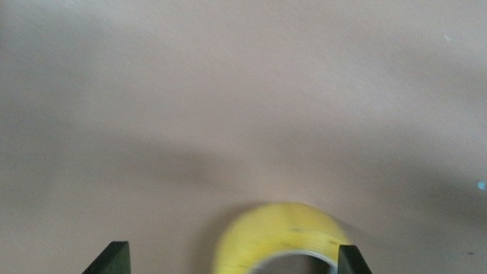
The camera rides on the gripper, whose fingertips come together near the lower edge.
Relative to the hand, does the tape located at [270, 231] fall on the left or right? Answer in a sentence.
To center on the tape located at [270, 231], the arm must translate right.

